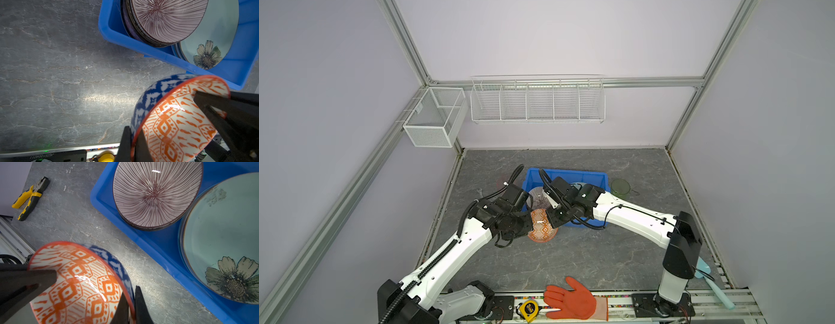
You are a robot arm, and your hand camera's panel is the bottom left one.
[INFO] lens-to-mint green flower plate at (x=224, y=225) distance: 16.6 centimeters
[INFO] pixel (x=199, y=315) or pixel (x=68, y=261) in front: pixel (x=68, y=261)
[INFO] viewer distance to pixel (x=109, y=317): 11.6 centimeters
